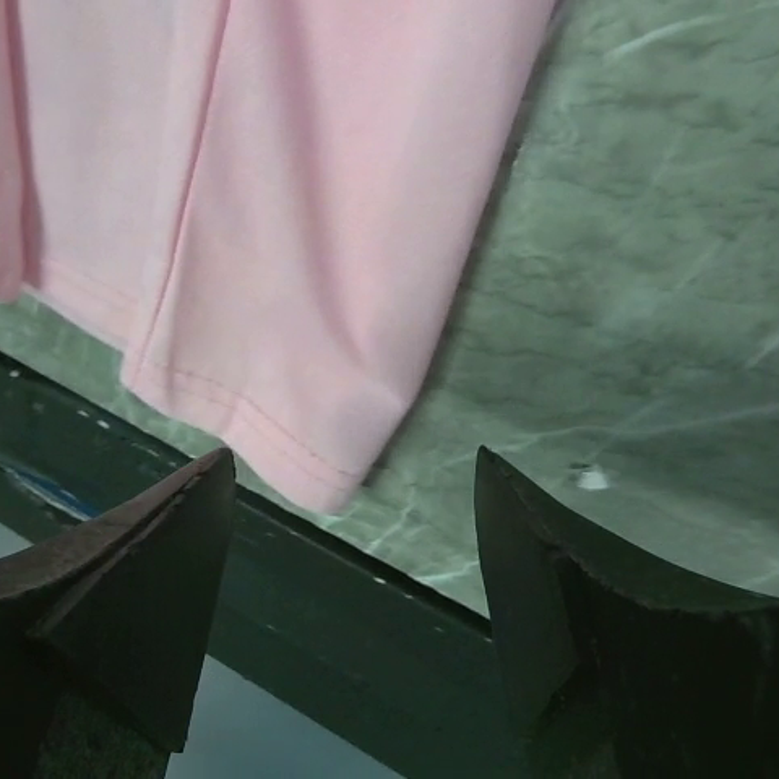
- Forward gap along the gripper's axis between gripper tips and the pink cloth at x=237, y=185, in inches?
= 3
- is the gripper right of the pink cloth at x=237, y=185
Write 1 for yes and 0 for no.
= 1
